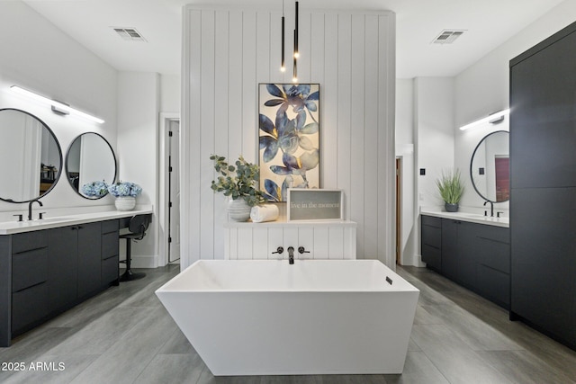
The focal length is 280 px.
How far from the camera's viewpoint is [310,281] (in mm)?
2309

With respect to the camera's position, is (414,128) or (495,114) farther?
(414,128)

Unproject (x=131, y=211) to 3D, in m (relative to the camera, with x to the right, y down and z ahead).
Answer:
(-2.16, 0.27, 3.87)

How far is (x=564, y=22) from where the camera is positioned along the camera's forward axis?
264 cm

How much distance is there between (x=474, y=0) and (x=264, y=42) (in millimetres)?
2027

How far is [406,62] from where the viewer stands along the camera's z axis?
3846 millimetres

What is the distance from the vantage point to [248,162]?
2758mm

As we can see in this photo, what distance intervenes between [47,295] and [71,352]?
0.68 meters

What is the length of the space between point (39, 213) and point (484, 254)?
182 inches

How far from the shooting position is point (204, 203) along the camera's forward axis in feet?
9.00

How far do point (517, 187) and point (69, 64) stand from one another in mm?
4923

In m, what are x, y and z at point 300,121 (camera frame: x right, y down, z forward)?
(0.12, -0.70, 2.77)

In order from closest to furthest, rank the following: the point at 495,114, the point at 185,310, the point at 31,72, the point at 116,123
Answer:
1. the point at 185,310
2. the point at 31,72
3. the point at 495,114
4. the point at 116,123

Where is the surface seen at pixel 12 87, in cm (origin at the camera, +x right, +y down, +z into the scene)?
(-256, -97, 259)

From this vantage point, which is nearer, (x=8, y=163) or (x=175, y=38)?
(x=8, y=163)

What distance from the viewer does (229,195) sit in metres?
2.49

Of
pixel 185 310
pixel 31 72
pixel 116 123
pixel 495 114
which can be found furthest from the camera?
pixel 116 123

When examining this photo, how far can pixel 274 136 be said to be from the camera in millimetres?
2756

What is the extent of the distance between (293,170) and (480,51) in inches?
118

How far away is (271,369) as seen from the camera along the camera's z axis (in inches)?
67.8

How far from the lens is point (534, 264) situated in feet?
7.46

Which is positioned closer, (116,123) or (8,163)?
(8,163)

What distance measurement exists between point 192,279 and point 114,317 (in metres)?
1.18
